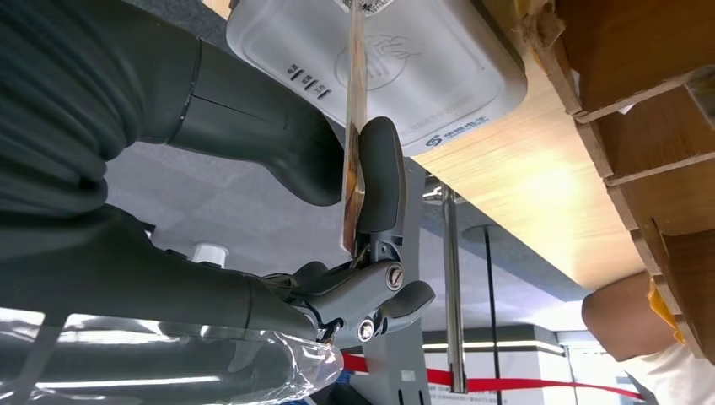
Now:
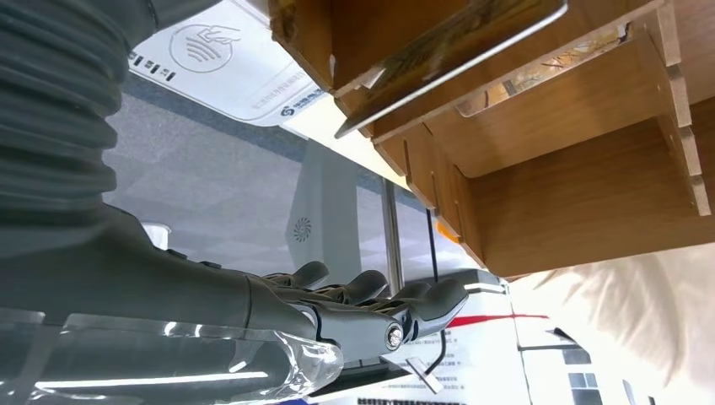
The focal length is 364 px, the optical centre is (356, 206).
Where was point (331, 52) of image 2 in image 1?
[571, 68]
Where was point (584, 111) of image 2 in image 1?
out of view
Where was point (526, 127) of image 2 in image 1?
out of view
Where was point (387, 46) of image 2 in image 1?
[693, 53]
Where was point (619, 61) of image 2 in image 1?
out of view
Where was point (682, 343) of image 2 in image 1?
out of view
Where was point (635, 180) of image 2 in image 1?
out of view
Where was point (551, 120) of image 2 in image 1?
out of view
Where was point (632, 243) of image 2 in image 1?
out of view
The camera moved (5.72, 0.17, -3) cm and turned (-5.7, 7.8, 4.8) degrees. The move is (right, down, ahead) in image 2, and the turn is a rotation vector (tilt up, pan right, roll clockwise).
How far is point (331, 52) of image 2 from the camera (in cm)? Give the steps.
Match in image 1: (571, 68)
Lens distortion: small
Without the rotation = (571, 68) rotated by (5.7, -7.8, -4.8) degrees = (503, 20)
Shift in x = 503 - 331 = 172 px
Pixels from centre = 503 - 356 = 147 px
Depth = (focal length × move right - pixels from centre × move ahead) / shift = (364 × 5.72 - 147 × (-3)) / 172 = (2082.08 - (-441)) / 172 = 2523.08 / 172 = 14.7 cm
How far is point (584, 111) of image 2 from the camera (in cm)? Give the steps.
Match in image 1: out of view, so can't triangulate
Depth by eye ≈ 17.6 cm
